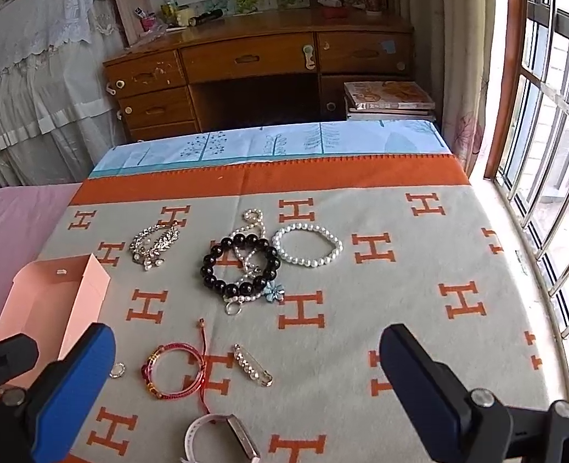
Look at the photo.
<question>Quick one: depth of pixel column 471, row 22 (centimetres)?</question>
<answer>Pixel column 471, row 22 sits about 54.3 centimetres away.</answer>
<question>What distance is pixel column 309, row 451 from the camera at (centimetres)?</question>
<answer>Estimated at 23.4 centimetres.</answer>
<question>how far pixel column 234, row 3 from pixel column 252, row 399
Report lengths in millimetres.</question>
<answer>Just about 1662 millimetres.</answer>
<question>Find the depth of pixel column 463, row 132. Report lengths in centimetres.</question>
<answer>72.6 centimetres or so.</answer>
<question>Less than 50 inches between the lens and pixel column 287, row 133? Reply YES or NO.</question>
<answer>YES</answer>
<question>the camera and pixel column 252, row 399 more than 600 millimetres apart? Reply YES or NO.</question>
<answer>NO</answer>
